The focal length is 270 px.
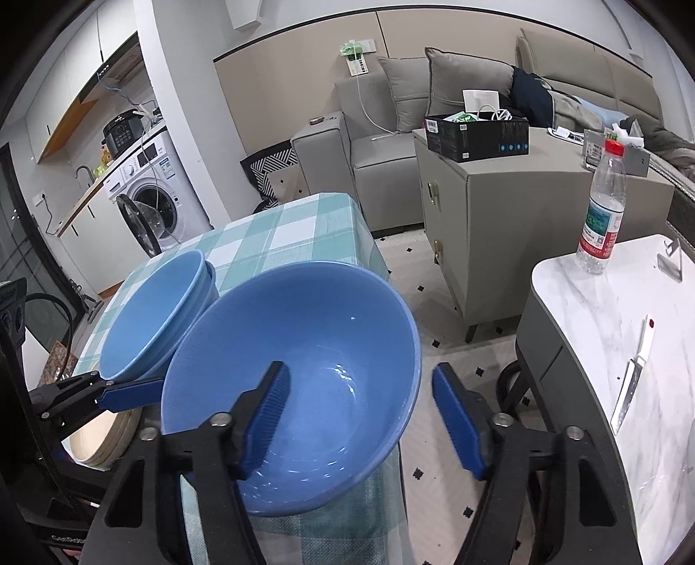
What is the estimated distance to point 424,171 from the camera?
0.667m

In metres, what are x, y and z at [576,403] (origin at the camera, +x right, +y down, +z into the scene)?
(0.291, 0.139, 0.249)

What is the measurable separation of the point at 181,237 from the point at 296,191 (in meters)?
0.845

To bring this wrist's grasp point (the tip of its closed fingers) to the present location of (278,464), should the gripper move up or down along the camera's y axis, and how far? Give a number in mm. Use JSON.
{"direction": "down", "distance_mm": 73}

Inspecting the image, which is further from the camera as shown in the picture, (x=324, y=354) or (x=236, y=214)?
(x=236, y=214)

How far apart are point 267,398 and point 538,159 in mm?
556

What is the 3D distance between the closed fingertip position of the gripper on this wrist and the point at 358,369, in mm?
52

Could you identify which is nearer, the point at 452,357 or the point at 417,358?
the point at 417,358

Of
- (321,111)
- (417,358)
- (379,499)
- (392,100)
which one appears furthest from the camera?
(321,111)

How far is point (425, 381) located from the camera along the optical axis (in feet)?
2.161

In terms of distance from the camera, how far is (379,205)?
1032mm

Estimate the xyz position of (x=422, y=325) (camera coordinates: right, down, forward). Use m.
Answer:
(0.189, 0.077, 0.788)

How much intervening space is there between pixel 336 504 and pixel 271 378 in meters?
0.121

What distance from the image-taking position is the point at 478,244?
1.458ft

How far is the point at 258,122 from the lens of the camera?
4.431 feet

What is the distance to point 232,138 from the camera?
1316 millimetres

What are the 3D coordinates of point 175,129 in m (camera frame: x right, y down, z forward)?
(-0.917, -0.848, 0.867)

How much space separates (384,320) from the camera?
15.8cm

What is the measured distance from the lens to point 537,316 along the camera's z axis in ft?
1.132

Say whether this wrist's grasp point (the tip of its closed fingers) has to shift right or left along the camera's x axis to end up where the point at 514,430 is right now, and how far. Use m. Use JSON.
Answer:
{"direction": "right", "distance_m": 0.049}

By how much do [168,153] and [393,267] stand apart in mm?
1260

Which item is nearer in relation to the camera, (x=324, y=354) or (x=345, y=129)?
(x=324, y=354)

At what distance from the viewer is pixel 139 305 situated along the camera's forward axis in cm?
24.5

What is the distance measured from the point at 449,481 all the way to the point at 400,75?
1.613 meters

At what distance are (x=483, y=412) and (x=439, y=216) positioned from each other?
2.059 feet

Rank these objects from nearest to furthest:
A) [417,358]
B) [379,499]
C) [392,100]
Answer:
[417,358] < [379,499] < [392,100]

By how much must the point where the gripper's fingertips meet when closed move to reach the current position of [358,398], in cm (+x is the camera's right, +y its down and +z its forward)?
(-0.2, 3.0, 4.2)
